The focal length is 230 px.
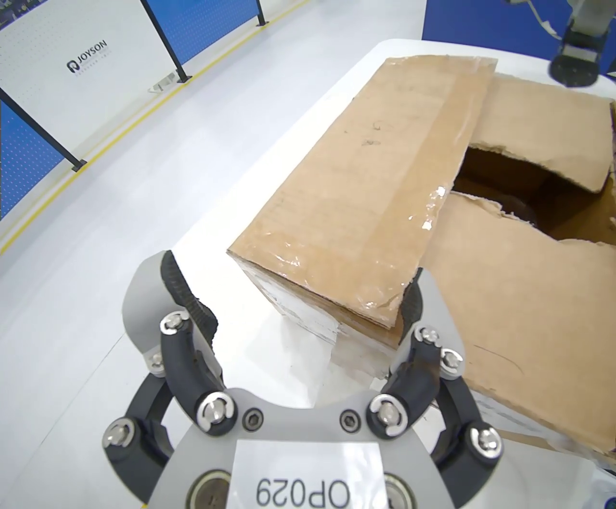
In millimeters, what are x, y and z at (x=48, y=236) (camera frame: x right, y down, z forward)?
(-1835, -174, 1563)

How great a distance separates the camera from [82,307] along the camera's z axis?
3.893 ft

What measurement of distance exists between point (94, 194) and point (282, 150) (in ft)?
6.541

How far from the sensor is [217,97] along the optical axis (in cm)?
201.6

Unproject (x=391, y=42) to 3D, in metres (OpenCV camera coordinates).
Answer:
(0.266, -0.630, 0.626)

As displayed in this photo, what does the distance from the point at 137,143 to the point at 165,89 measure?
85.7 centimetres

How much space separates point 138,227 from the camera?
1.410 metres

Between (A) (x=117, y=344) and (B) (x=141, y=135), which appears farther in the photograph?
(B) (x=141, y=135)

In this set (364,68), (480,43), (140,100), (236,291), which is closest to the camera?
(236,291)

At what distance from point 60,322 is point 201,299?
1451 millimetres

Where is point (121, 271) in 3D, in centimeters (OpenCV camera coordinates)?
(-100.3, 6.4, 125.8)

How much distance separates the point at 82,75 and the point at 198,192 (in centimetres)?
162.2

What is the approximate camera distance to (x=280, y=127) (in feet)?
5.354

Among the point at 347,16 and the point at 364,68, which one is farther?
the point at 347,16

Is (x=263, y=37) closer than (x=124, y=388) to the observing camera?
No

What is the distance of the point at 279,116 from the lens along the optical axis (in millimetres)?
1694

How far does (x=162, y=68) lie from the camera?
7.116ft

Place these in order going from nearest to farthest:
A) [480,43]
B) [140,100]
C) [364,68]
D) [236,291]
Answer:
1. [236,291]
2. [364,68]
3. [480,43]
4. [140,100]

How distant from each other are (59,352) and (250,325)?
143.8 centimetres

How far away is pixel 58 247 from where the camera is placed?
4.848 feet

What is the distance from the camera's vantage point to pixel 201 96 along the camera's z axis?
2.090 meters

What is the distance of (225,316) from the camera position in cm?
31.9

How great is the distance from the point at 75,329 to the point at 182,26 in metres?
2.860
